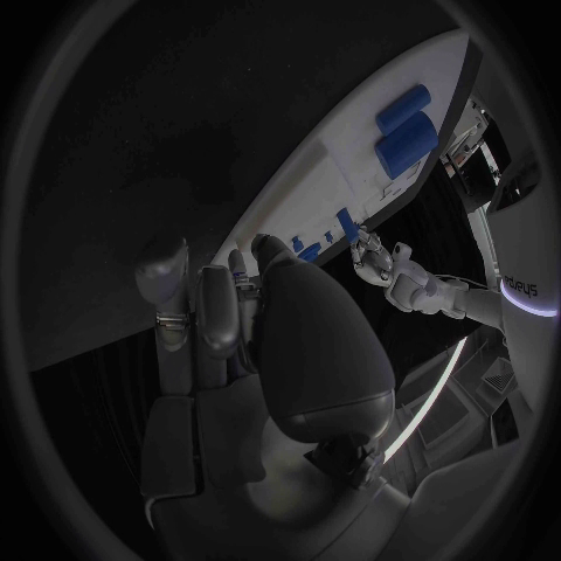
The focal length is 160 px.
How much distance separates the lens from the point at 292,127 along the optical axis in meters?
0.081

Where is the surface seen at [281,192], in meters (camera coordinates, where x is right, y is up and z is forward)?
(0.002, 0.051, 0.111)

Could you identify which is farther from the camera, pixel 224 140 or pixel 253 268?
pixel 253 268

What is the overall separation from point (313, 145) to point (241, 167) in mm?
50

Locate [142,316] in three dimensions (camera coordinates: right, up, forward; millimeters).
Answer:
(-206, -46, 183)

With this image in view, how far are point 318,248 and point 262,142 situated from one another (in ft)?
0.922

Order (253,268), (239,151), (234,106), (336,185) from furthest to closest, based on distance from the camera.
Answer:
1. (253,268)
2. (336,185)
3. (239,151)
4. (234,106)

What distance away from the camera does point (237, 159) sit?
0.280 ft

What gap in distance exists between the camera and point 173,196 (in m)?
0.082

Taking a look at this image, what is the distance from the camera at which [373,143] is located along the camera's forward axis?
11.1 centimetres

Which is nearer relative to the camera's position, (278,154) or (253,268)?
(278,154)

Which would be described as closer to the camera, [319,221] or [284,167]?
[284,167]

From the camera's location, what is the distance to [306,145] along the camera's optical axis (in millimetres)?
92

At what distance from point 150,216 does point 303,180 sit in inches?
4.19

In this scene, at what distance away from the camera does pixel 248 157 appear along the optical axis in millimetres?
88

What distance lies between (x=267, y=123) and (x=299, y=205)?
2.45 inches

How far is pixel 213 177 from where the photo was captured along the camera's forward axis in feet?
0.286

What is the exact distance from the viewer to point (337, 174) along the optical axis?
111mm

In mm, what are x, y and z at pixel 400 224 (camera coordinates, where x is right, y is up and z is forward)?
(1136, 394, 1176)

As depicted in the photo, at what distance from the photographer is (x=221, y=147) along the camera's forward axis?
0.240 feet

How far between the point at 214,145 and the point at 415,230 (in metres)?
1.808

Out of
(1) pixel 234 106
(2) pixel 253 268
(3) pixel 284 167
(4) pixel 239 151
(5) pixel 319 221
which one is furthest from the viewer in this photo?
(2) pixel 253 268

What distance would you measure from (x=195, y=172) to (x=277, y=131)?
5.3 centimetres
